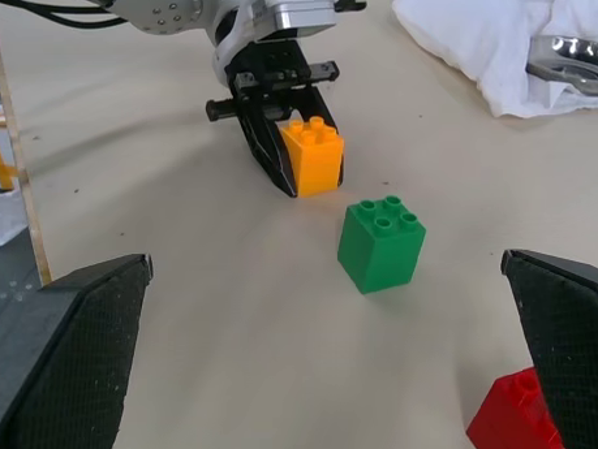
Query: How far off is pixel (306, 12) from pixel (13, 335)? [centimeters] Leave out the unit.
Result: 28.0
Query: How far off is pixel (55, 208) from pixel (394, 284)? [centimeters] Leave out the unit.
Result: 21.2
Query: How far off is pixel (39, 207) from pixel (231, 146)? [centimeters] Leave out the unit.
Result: 14.9
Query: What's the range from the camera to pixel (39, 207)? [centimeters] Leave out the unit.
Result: 31.8
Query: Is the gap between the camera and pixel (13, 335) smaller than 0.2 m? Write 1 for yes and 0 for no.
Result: 1
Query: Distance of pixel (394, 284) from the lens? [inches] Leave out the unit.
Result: 11.4
